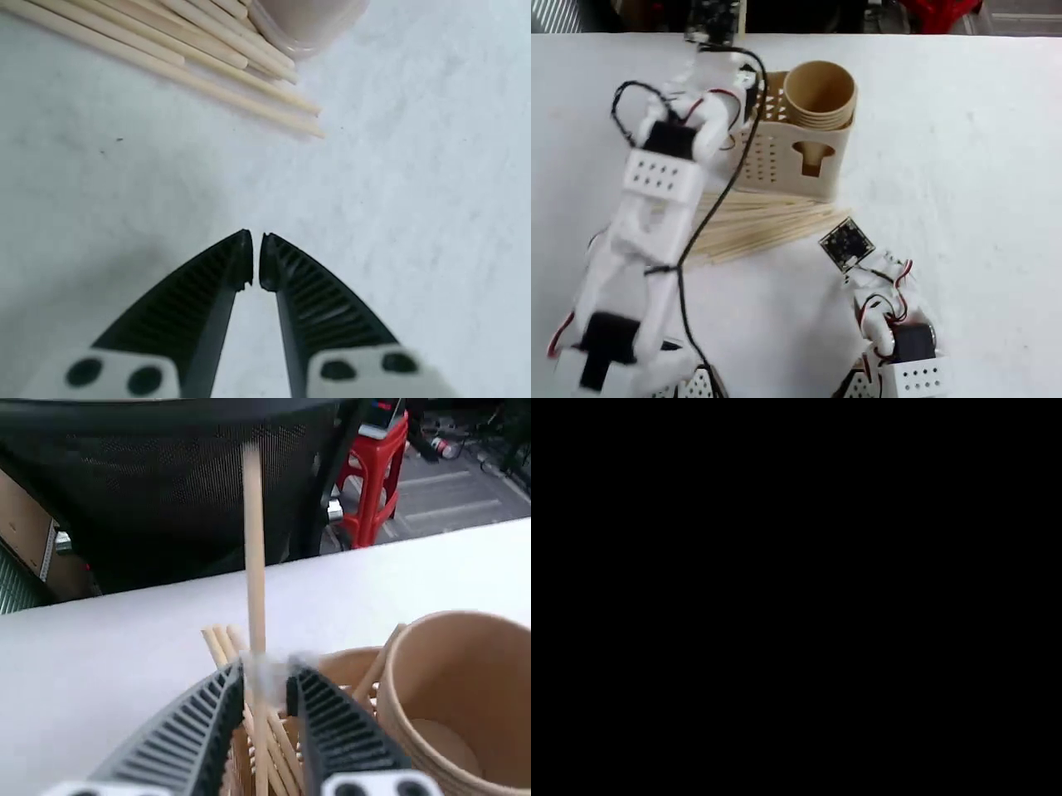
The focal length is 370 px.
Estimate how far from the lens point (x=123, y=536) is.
53.0 cm, roughly.

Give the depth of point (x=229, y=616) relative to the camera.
About 39.7 cm.

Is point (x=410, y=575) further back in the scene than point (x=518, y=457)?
No.

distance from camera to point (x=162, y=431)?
I'd estimate 34.3 cm.

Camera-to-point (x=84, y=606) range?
It's roughly 40.8 cm from the lens.

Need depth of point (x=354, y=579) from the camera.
It's 42.7 cm away.

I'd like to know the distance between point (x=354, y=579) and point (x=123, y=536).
They're about 32.5 cm apart.

